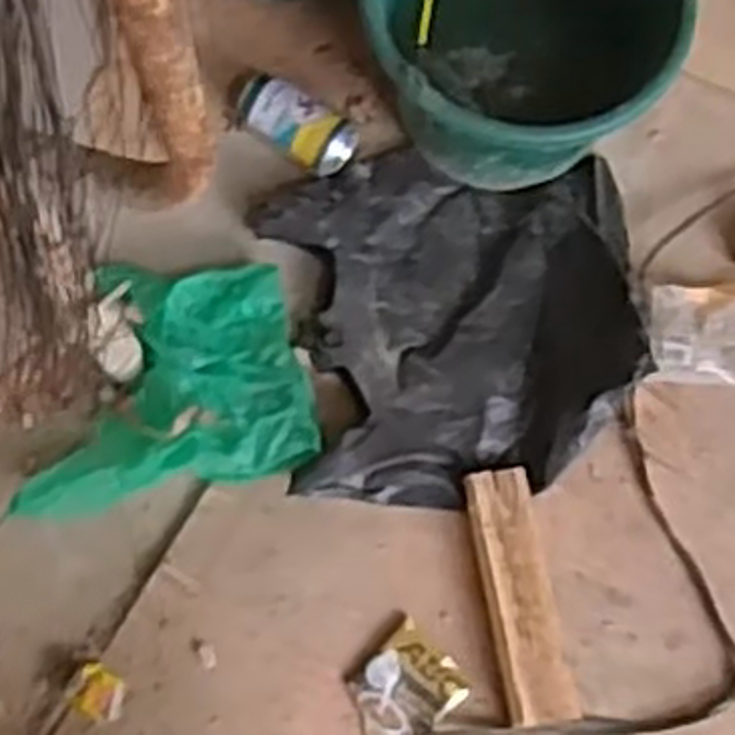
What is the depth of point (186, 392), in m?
1.296
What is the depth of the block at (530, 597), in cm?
127.5
